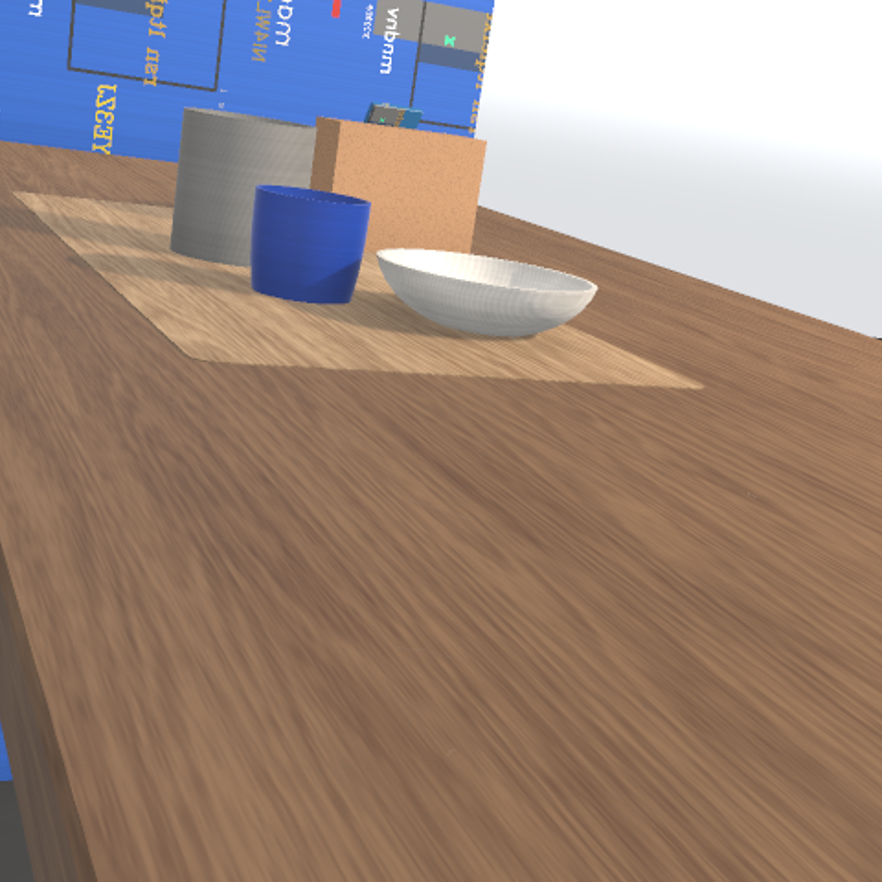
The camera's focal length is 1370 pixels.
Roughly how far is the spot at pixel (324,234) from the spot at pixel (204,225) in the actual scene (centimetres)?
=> 12.6
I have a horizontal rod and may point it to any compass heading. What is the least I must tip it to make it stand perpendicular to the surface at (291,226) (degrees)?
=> 2
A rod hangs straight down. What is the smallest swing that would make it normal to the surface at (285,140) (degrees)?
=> 90
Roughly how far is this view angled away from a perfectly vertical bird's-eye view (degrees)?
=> 76
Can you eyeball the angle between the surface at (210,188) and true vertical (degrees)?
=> 0
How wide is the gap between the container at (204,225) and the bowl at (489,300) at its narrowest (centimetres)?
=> 9.4
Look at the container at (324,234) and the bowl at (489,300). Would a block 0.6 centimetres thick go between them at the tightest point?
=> Yes
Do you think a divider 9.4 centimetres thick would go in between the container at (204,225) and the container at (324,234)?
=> No
